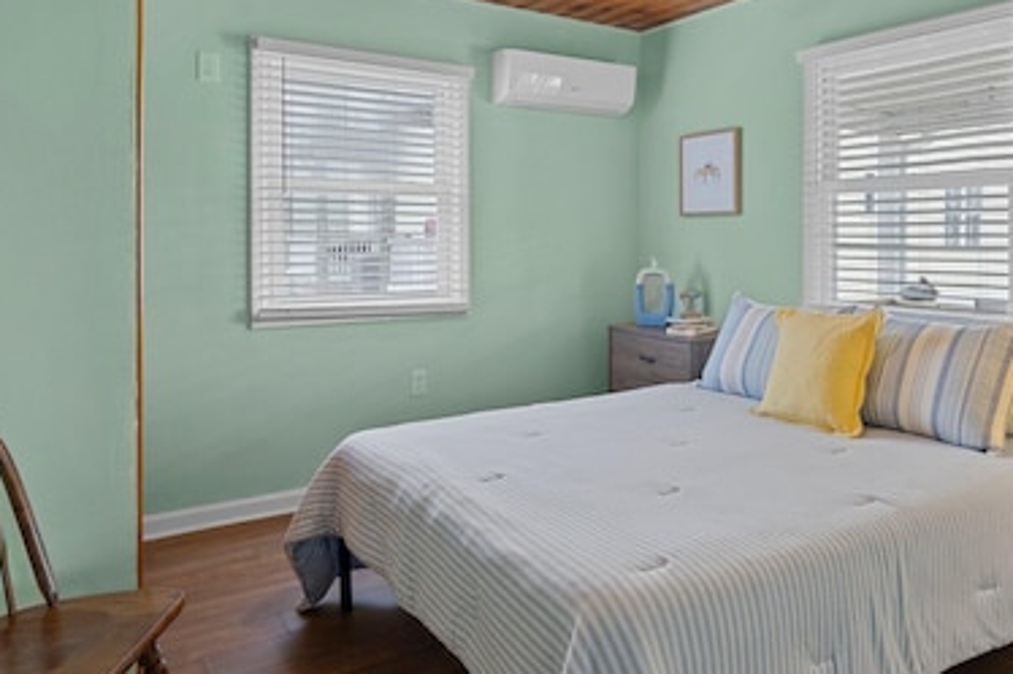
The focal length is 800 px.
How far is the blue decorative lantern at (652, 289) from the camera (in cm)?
445.7
